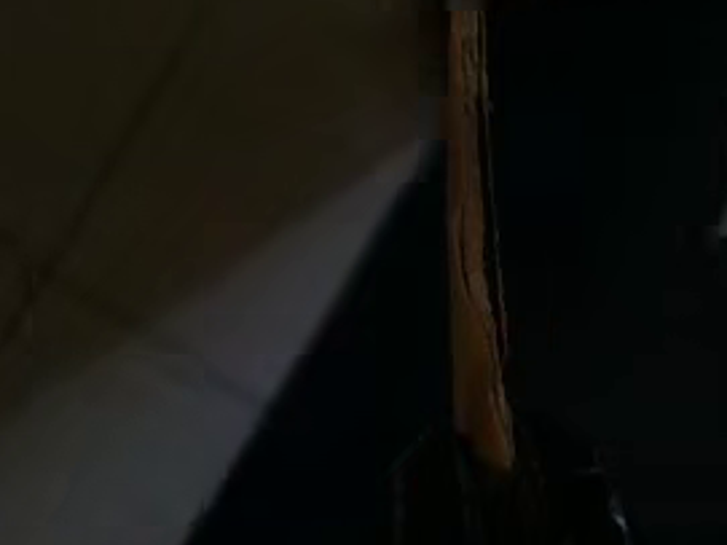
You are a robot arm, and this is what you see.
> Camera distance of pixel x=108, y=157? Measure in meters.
Approx. 0.754 meters.
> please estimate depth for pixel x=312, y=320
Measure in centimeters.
Approx. 68.1 centimeters.
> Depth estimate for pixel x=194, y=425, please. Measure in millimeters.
Approx. 675 millimeters.
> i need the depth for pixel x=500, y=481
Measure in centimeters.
Approx. 9.4 centimeters.
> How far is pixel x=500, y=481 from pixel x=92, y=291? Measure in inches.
Approx. 25.8 inches.
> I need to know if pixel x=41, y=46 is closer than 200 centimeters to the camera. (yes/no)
Yes.
